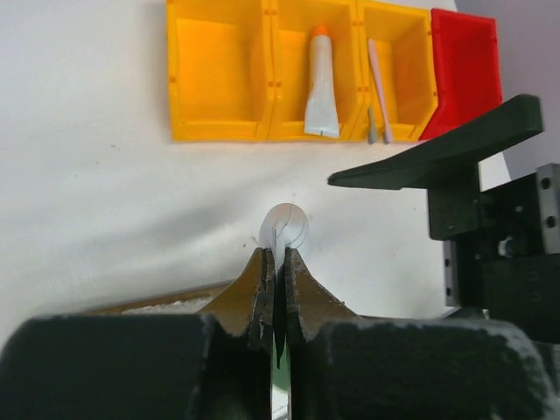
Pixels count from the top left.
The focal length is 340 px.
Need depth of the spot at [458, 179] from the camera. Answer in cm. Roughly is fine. ~22 cm
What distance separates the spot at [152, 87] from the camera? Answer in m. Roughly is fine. ~0.44 m
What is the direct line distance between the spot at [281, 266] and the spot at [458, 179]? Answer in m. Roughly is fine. ~0.16 m
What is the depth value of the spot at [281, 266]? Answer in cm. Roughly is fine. ~12 cm
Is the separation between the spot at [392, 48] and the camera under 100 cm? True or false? True
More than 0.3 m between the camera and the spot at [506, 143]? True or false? False
